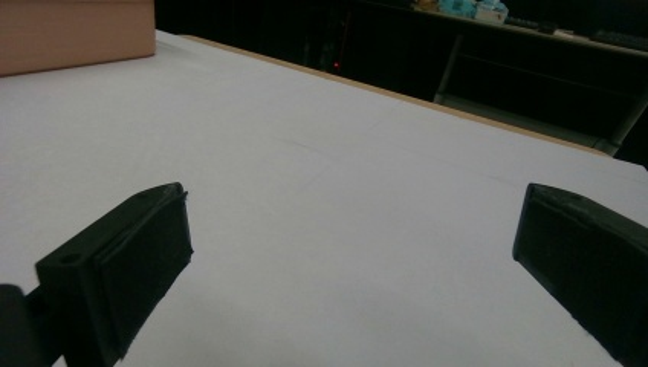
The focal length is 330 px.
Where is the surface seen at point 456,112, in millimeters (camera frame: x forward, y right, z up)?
(472, 190, 103)

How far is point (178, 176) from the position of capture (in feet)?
0.770

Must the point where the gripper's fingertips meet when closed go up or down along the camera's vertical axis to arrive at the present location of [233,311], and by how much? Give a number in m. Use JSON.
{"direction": "down", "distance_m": 0.050}

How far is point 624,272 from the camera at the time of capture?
0.206 feet

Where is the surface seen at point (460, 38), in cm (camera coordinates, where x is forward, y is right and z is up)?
(146.9, 61.5, 64.8)

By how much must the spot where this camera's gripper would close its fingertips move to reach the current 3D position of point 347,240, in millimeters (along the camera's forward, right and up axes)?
(91, 6, -26)

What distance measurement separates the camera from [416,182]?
27.4 centimetres

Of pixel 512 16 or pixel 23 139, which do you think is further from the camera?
pixel 512 16

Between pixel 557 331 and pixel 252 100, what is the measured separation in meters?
0.338

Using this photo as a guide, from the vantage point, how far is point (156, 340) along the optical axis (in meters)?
0.136

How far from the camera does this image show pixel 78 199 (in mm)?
200

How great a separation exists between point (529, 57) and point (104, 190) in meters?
1.685

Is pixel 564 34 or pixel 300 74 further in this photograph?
pixel 564 34

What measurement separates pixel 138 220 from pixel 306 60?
5.908 feet

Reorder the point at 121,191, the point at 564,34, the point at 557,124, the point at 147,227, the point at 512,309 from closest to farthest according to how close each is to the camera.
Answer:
the point at 147,227 → the point at 512,309 → the point at 121,191 → the point at 564,34 → the point at 557,124

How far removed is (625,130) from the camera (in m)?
1.298

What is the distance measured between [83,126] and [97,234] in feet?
0.902

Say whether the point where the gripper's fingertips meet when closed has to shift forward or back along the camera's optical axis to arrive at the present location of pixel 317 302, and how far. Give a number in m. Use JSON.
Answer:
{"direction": "forward", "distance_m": 0.051}

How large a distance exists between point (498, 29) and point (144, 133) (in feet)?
4.228

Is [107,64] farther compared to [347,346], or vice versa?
[107,64]

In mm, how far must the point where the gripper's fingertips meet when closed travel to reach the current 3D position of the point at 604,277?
67

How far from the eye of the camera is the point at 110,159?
0.791 feet

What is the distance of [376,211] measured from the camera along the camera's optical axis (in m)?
0.233

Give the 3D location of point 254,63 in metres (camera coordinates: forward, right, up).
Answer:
(0.508, -0.105, 0.185)

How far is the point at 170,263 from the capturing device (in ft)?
0.257

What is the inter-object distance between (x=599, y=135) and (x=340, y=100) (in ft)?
4.983

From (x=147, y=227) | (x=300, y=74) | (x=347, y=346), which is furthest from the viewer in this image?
(x=300, y=74)
